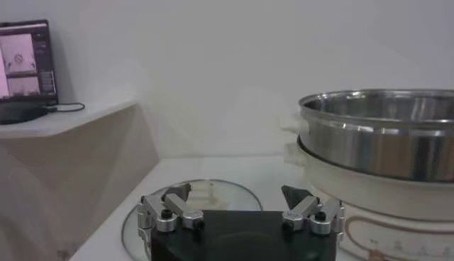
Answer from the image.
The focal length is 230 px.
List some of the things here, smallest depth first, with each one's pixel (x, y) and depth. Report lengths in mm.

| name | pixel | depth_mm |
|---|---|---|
| stainless steel steamer pot | [404, 135] | 272 |
| white electric cooker | [392, 219] | 311 |
| glass lid | [204, 194] | 562 |
| black computer monitor | [27, 73] | 733 |

